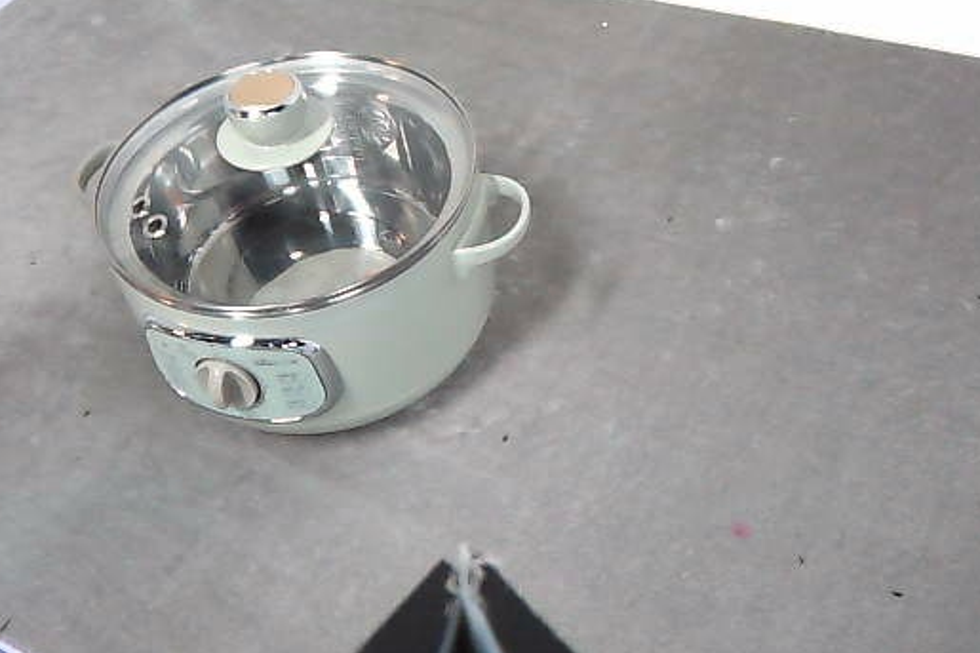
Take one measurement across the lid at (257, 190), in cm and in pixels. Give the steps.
Real span ≈ 23.0 cm
Opposite edges: (98, 219), (473, 152)
Span in the image = sqrt((473 - 98)^2 + (219 - 152)^2) = 381 px
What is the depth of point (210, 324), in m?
0.476
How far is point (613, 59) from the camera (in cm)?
78.1
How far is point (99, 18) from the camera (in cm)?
89.6
